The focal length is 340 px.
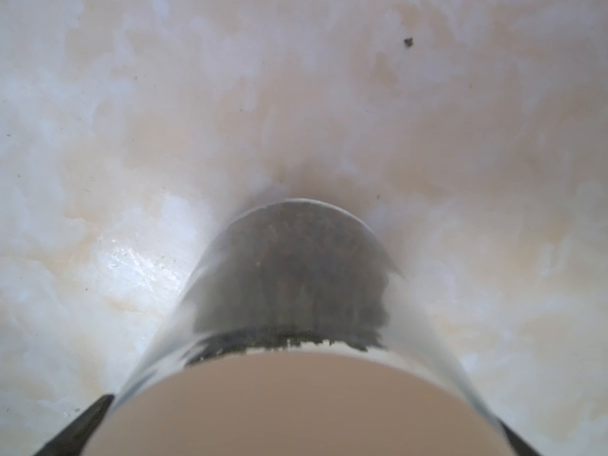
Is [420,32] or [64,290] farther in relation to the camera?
[64,290]

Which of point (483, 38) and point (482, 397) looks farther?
point (482, 397)

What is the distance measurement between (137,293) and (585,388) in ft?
0.723

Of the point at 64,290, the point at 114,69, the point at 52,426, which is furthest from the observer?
the point at 52,426

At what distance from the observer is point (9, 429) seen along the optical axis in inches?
6.77

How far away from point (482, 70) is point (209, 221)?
12.0cm

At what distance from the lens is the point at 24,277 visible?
0.147m

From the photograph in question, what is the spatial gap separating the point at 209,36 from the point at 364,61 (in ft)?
0.191

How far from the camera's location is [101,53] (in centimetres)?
12.3

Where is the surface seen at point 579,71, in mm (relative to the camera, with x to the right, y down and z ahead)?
(102, -54, 131)

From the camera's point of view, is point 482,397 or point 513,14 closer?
point 513,14

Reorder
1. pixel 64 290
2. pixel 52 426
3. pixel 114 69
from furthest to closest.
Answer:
pixel 52 426, pixel 64 290, pixel 114 69

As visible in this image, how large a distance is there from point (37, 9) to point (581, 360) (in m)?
0.271

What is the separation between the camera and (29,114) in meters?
0.128

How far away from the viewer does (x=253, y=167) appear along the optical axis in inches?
5.38

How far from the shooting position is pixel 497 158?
0.457 feet

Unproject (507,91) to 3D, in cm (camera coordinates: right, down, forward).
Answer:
(7.7, -4.8, 13.2)

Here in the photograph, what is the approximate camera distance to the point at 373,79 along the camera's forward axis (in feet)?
0.424

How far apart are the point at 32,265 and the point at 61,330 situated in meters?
0.033

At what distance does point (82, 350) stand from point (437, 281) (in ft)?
0.563

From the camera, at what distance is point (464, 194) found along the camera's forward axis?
0.143m

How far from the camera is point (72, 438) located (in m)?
0.075

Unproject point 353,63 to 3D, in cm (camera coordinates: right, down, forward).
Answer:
(1.8, -5.7, 12.7)
